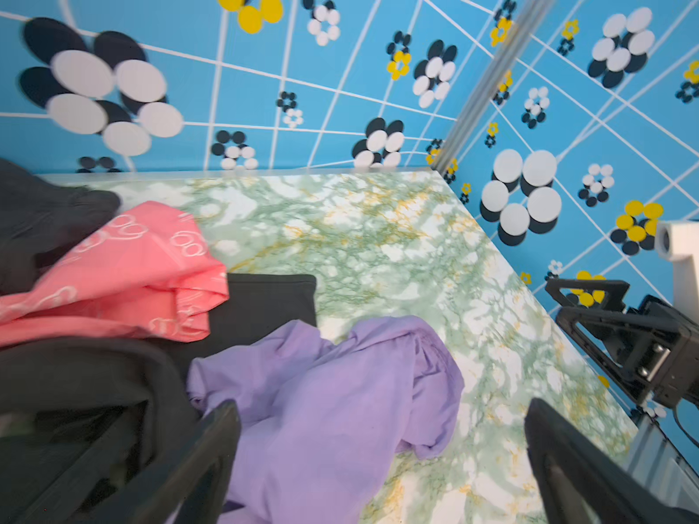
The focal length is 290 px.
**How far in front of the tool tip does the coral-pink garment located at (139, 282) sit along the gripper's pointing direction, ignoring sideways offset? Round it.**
21 cm more.

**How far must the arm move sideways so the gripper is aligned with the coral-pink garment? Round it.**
26 cm left, roughly.

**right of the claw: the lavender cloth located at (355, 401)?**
no

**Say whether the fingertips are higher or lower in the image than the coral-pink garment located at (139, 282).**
The fingertips are lower in the image.

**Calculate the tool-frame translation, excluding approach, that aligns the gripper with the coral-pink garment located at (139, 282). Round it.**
Move 26 cm left and 9 cm down.

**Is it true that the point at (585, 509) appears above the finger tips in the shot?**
No.

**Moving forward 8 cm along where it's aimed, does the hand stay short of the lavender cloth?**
yes

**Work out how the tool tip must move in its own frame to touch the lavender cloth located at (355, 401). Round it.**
Go 2 cm left, 22 cm down and 17 cm forward.

